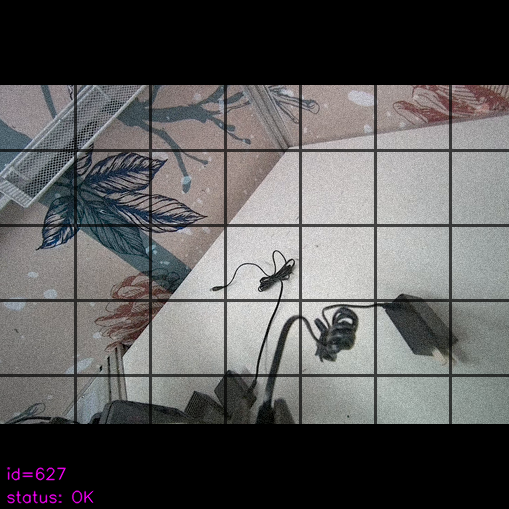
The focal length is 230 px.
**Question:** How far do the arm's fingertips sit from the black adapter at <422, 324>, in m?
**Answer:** about 0.193 m

